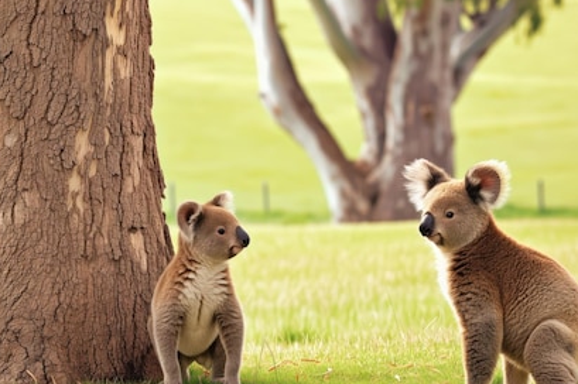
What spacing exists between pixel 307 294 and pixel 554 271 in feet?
53.0

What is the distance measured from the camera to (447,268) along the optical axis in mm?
15139

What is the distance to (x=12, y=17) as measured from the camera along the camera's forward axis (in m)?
16.5

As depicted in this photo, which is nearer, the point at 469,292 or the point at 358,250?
the point at 469,292

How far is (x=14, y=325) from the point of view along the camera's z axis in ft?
53.1

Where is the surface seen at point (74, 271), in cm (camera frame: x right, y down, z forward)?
(-143, 53, 1639)

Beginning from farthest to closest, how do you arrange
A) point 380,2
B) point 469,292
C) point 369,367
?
point 380,2
point 369,367
point 469,292

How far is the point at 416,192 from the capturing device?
15.7 metres

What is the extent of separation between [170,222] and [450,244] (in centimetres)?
5719

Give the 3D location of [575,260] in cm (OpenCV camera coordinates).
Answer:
(443, 106, 3813)

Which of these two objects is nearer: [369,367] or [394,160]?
[369,367]

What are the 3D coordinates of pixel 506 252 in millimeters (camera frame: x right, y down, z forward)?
(1326, 366, 15029)

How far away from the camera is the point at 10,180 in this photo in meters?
16.3

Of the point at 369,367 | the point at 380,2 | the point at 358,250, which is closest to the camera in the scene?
the point at 369,367

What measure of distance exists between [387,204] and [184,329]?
4623 cm

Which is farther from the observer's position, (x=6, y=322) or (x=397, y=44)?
(x=397, y=44)

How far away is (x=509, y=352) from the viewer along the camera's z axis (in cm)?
1481

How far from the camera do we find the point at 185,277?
16.0 meters

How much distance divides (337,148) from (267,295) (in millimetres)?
31755

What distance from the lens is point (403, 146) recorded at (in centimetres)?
6020

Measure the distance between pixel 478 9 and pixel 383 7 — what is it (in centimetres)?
487

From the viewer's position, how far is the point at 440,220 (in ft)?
48.3

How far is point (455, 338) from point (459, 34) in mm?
42956
